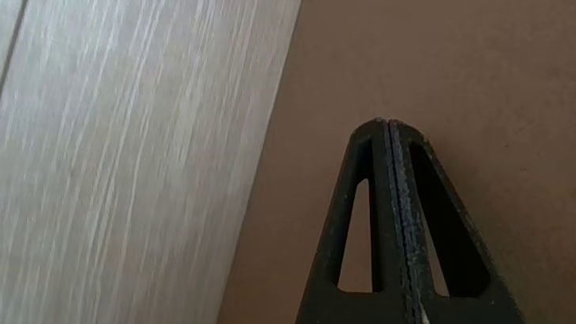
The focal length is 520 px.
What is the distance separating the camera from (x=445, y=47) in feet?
0.405

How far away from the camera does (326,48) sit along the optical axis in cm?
17.0

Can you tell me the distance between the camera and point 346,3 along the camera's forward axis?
6.48 inches

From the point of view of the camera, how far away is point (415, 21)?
135mm

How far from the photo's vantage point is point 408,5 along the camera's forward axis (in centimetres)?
13.8

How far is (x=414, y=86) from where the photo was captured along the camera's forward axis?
0.131 m

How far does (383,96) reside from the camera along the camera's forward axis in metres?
0.143

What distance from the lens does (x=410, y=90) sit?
0.435 feet
